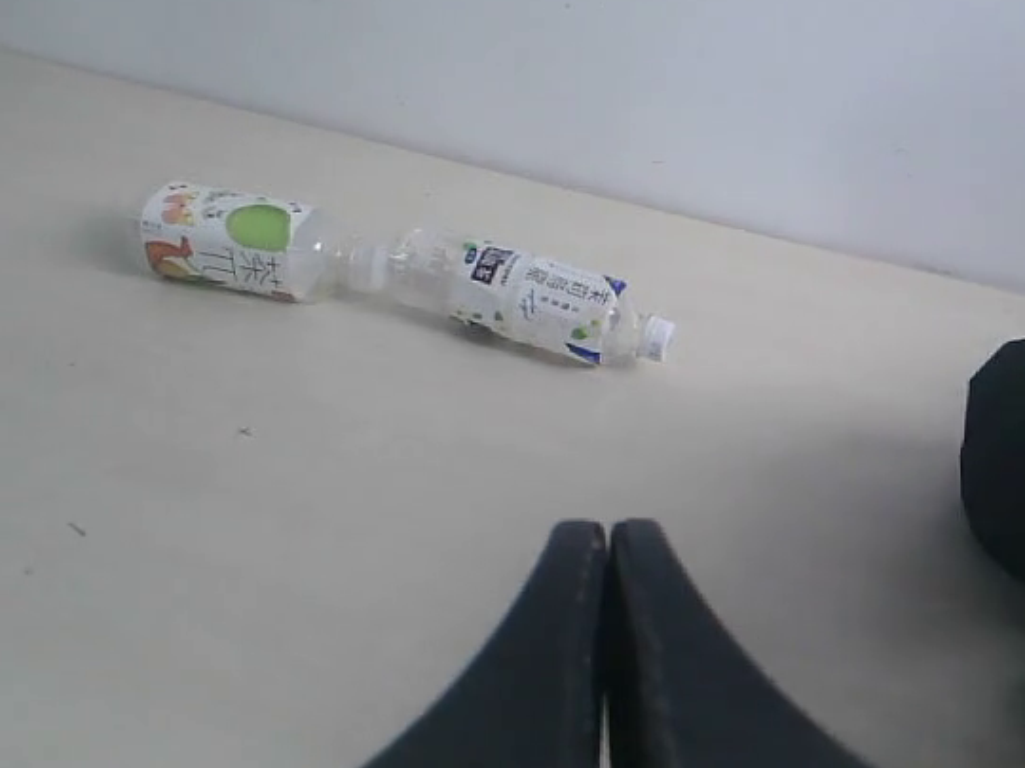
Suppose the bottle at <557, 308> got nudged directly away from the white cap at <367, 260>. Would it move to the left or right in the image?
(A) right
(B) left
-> A
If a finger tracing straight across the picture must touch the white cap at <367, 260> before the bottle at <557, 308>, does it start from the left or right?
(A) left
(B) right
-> A
